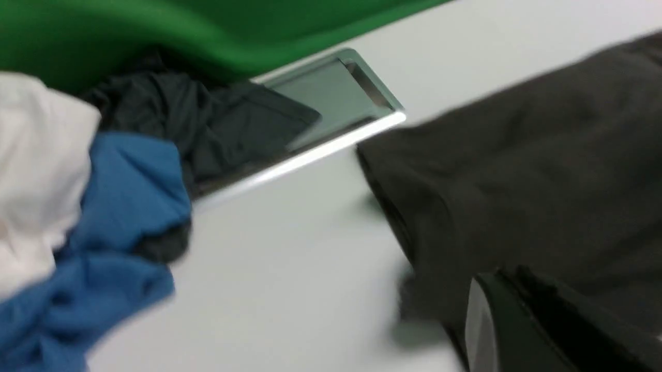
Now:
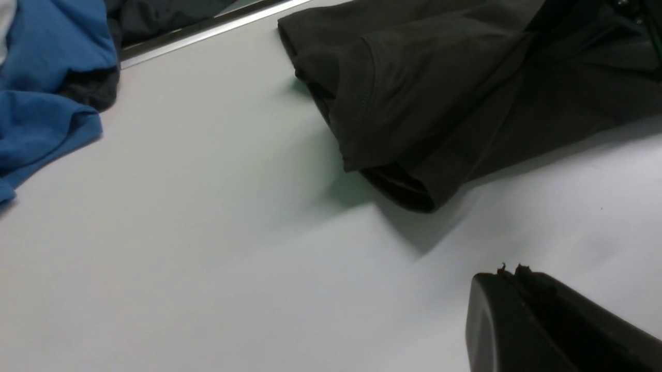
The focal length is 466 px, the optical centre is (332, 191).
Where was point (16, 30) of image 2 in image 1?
[91, 192]
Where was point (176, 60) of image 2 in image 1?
[247, 202]
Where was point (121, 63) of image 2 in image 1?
[194, 207]
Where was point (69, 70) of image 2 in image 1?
[143, 233]
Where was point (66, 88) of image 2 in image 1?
[138, 247]
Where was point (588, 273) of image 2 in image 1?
out of view
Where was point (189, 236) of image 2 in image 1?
out of view
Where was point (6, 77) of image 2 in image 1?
[80, 237]
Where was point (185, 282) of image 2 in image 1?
out of view
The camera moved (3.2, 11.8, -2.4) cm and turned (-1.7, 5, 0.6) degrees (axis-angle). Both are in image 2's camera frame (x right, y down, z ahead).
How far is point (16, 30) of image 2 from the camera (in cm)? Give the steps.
Same point in image 1: (91, 192)
Lens distortion: small
Corrected for the turn = (91, 192) rotated by (1.7, -5, -0.6) degrees = (37, 181)
Disparity in y = 181 - 30 = 151 px
Pixels from centre = 181 - 191 = -10 px
Depth = (focal length · move down - pixels from centre · move ahead) / disparity = (466 · 11.8 - (-10) · (-2.4)) / 151 = (5498.8 - 24) / 151 = 5474.8 / 151 = 36.3 cm
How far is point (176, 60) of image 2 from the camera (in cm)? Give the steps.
Same point in image 1: (247, 202)
Lens distortion: small
Corrected for the turn = (247, 202) rotated by (1.7, -5, -0.6) degrees = (204, 189)
Disparity in y = 189 - 60 = 129 px
Pixels from centre = 189 - 191 = -2 px
Depth = (focal length · move down - pixels from centre · move ahead) / disparity = (466 · 11.8 - (-2) · (-2.4)) / 129 = (5498.8 - 4.8) / 129 = 5494 / 129 = 42.6 cm
